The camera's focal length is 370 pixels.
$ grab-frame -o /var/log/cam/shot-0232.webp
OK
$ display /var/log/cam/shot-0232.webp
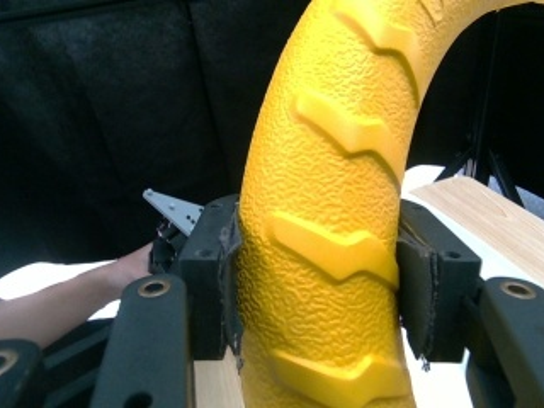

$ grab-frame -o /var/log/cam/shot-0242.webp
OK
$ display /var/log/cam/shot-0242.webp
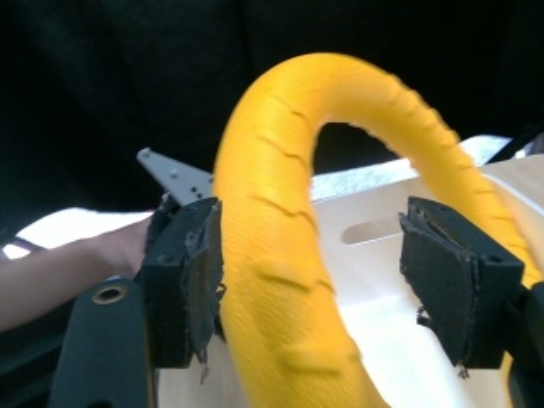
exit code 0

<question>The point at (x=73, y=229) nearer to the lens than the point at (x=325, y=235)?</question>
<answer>No.</answer>
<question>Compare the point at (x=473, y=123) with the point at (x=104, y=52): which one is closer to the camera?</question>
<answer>The point at (x=104, y=52).</answer>
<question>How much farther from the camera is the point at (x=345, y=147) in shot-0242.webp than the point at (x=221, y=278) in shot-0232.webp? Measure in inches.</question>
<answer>49.9 inches.</answer>
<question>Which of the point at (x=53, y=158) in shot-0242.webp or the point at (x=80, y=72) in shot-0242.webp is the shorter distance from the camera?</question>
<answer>The point at (x=80, y=72) in shot-0242.webp.</answer>
